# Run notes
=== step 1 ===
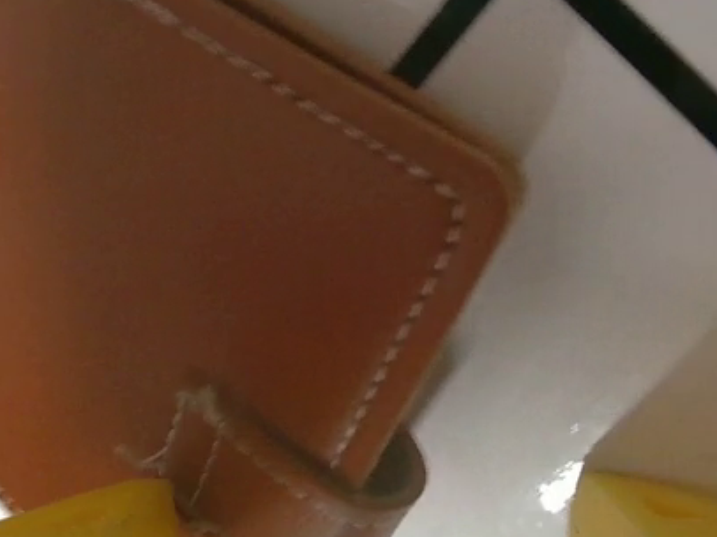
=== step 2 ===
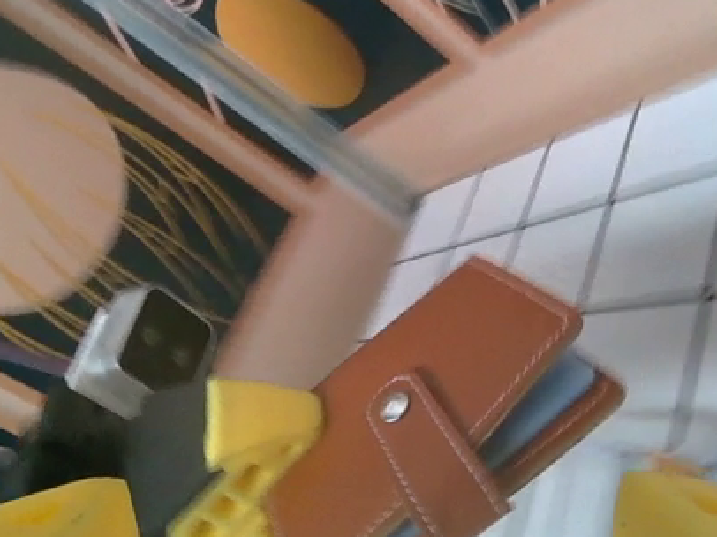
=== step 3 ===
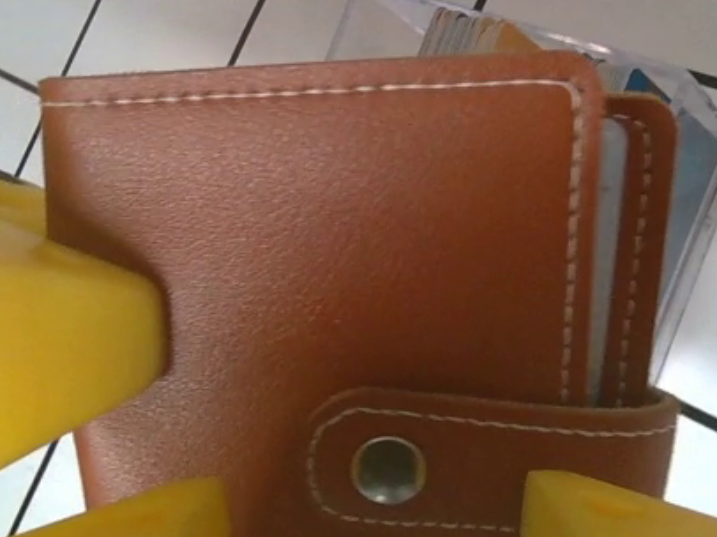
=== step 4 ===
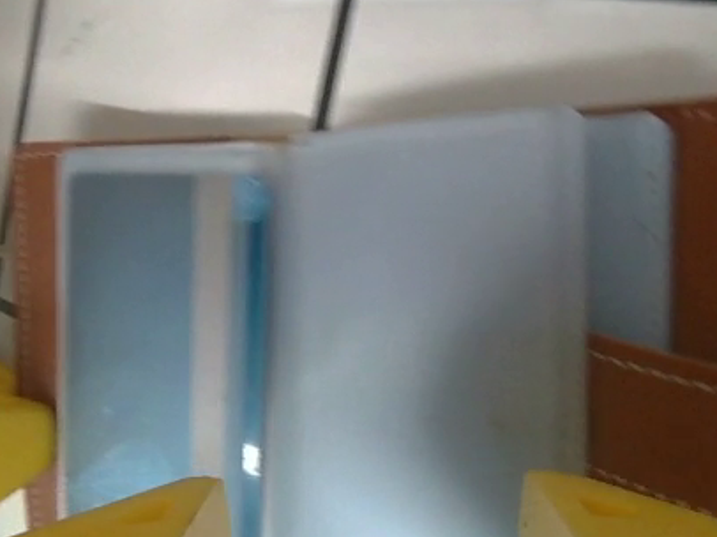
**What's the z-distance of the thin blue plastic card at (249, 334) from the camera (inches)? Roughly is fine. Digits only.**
5

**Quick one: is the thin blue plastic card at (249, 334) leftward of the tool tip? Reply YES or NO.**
YES

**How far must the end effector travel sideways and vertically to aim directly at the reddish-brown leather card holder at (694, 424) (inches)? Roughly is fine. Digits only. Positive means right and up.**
[+2, +0]

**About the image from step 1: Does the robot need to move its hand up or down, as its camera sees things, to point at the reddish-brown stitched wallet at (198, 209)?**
up

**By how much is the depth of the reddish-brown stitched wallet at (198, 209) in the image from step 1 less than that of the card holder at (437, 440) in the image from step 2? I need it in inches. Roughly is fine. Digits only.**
4

